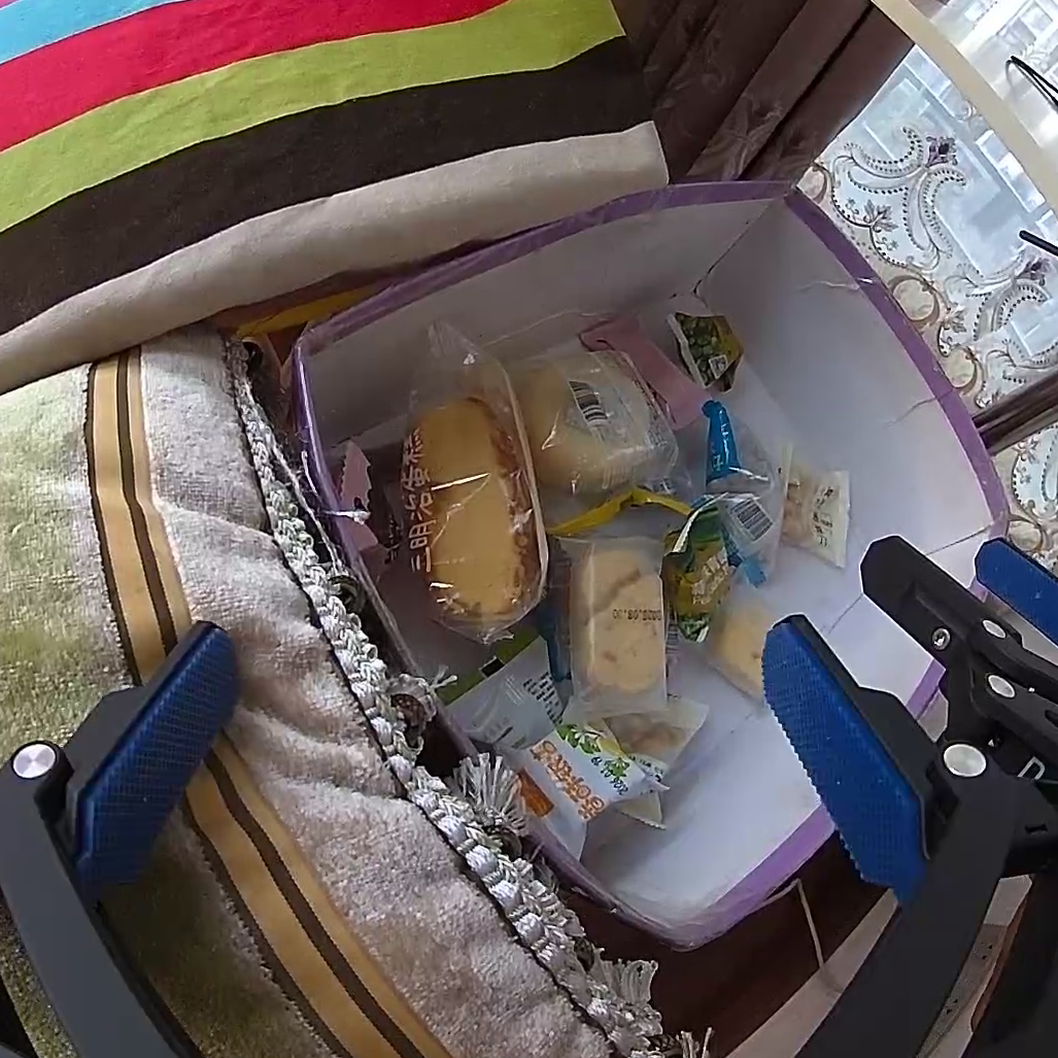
> What's the distance to the long bread roll from the camera position (cm)? Roughly is fine.
24 cm.
> 9.7 cm of clearance, enough for the long bread roll? (yes/no)
Yes.
> what is distance of the bright striped cover to the camera
Answer in cm. Roughly is fine.
19 cm.
